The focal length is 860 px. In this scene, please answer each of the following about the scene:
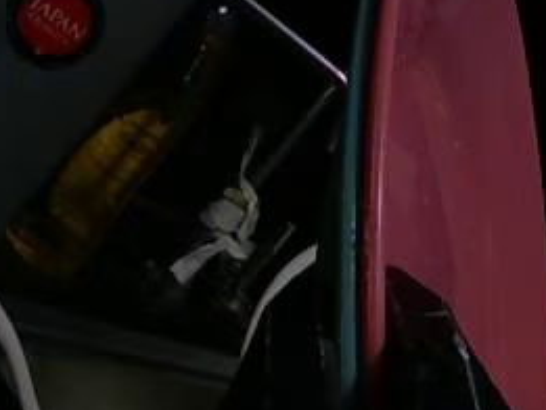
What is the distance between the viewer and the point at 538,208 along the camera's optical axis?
0.813 feet

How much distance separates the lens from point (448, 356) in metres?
0.08

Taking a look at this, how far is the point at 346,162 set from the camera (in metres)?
0.10

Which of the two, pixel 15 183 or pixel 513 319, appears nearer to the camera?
pixel 513 319

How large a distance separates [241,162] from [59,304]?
18.7 centimetres

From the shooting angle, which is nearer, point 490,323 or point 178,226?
point 490,323

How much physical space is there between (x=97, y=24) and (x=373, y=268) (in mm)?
340

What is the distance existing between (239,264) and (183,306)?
0.09 meters

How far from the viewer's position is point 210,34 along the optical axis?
0.53m

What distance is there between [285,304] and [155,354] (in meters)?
0.60

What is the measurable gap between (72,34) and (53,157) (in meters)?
0.07

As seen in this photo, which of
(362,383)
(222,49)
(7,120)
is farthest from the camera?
(222,49)

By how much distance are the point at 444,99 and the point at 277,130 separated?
485mm

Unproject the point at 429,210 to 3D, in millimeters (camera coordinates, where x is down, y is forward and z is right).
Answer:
(1, 208, 39)

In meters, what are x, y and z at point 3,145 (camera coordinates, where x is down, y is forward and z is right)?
(-0.029, 0.413, -0.132)

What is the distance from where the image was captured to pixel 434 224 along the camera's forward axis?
0.21 metres

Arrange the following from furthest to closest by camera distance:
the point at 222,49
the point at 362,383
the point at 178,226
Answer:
the point at 178,226 → the point at 222,49 → the point at 362,383

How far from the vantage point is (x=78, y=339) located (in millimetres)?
593

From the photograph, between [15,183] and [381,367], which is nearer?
[381,367]

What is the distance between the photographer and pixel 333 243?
0.300ft

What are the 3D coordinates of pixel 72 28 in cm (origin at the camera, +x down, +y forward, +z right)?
(-8.4, 39.8, -9.5)

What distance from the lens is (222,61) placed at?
21.49 inches

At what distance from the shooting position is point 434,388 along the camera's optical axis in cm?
7.8
